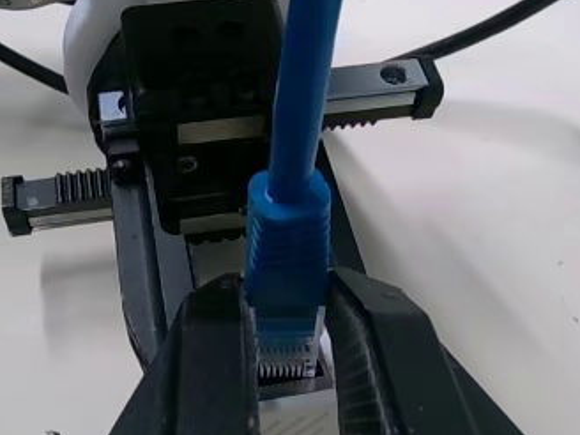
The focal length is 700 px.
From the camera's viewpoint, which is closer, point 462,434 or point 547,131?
point 462,434

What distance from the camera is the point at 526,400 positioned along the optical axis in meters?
0.176

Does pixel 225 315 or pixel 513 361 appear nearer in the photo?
pixel 225 315

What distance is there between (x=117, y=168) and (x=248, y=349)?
7.8 centimetres

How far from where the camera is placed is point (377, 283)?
9.0 centimetres

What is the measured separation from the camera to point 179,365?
0.240 feet

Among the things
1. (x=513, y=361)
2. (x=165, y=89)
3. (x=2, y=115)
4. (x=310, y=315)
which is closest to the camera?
(x=310, y=315)

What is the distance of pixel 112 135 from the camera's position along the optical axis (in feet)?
0.462

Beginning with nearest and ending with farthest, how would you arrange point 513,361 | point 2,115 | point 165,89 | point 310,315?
point 310,315 < point 165,89 < point 513,361 < point 2,115

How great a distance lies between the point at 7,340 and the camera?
174 mm

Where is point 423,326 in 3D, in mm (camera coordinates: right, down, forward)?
(15, 12, 79)

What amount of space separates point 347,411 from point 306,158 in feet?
0.099

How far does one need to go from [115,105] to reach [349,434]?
9.0 centimetres

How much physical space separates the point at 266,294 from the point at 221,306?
0.61 inches

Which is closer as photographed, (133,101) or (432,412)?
(432,412)

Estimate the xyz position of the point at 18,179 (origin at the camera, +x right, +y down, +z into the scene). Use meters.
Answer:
(-0.066, -0.009, 0.163)

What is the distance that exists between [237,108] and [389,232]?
97mm

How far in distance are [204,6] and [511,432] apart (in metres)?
0.106

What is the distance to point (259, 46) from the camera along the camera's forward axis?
143 mm

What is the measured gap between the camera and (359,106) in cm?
15.1

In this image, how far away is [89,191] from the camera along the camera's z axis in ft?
0.525

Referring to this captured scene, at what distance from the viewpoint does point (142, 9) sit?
142 millimetres

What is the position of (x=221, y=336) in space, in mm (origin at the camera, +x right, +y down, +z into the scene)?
(-8, 13, 76)
